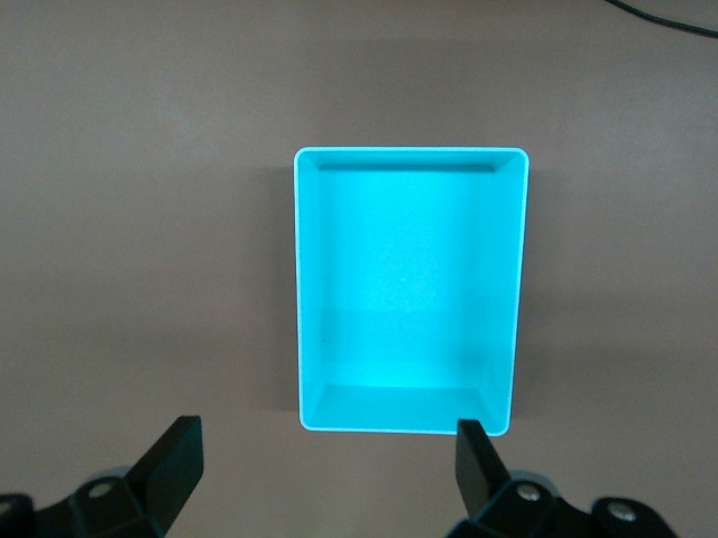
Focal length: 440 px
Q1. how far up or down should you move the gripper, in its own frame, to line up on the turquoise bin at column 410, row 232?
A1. up: 2.5 in

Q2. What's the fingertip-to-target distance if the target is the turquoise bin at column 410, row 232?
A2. roughly 16.2 in

